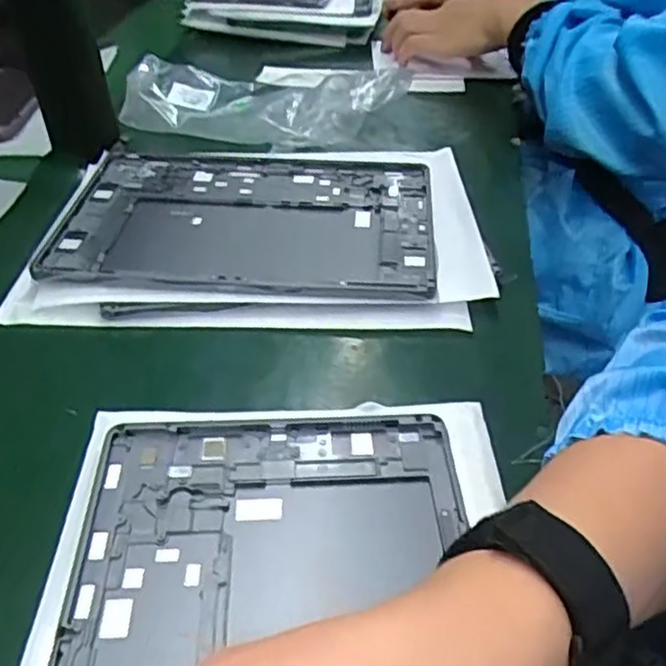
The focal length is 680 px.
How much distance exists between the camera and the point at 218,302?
42.0 cm

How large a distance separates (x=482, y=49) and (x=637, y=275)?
11.90 inches

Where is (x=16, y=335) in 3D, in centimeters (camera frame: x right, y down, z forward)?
(-19.0, 0.1, 41.2)

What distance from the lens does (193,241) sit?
0.47 meters

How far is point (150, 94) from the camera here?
2.040 ft

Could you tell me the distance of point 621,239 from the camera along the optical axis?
75.0 cm

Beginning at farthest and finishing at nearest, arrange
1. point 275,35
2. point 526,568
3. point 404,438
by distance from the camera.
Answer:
point 275,35, point 404,438, point 526,568

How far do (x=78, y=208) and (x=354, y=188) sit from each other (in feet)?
0.67

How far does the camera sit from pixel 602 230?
741 millimetres

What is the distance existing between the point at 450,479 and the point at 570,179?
1.639 ft

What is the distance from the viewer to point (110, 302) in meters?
0.42

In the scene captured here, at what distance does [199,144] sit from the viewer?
617 mm

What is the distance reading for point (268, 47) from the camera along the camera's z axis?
0.84m

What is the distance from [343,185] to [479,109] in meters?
0.24

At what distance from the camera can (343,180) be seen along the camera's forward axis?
1.760 ft

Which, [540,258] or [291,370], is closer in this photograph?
[291,370]

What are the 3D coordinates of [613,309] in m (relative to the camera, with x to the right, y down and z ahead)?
(0.311, -0.027, 0.761)

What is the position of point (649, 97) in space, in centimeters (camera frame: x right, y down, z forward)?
(23.1, -17.2, 50.0)

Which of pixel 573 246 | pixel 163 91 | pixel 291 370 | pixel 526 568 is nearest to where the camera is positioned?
pixel 526 568

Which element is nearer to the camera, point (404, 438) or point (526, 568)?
point (526, 568)

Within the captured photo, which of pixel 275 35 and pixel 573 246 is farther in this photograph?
pixel 275 35

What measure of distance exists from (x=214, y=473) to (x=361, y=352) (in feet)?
0.38

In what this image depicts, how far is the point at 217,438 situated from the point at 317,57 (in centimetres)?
63.5
